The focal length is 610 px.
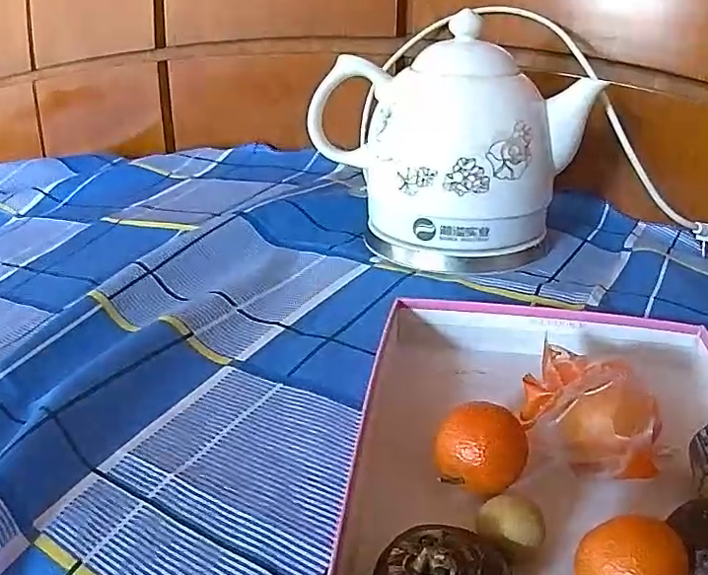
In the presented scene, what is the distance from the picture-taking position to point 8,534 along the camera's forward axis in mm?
224

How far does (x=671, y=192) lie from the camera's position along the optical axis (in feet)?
1.74

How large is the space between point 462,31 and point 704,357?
0.962ft

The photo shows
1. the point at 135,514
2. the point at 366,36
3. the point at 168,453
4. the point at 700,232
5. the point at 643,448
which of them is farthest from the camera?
the point at 366,36

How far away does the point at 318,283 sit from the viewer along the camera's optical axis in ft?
1.44

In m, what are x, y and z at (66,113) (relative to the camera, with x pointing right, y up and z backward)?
(-0.509, 0.328, -0.966)

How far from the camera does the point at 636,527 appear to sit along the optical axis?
6.90 inches

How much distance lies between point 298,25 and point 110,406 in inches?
21.19

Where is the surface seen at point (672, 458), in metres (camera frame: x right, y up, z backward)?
(0.154, -0.078, -0.255)

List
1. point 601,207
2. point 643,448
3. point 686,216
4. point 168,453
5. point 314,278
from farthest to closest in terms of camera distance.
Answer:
point 601,207
point 686,216
point 314,278
point 168,453
point 643,448

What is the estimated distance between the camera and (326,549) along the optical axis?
8.79 inches

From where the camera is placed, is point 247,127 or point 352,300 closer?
point 352,300

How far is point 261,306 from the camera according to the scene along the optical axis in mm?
413

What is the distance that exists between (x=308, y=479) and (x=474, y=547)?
0.09 m

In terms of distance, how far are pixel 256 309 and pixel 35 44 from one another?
886mm

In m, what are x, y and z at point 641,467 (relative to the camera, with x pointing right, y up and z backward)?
(0.121, -0.072, -0.227)

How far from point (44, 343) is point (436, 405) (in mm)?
250

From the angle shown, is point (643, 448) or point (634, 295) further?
point (634, 295)

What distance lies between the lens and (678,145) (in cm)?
51.1

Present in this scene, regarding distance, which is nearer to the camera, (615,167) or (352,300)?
(352,300)

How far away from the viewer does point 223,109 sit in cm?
79.1

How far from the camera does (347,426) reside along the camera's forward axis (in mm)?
294

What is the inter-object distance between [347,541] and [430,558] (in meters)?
0.03
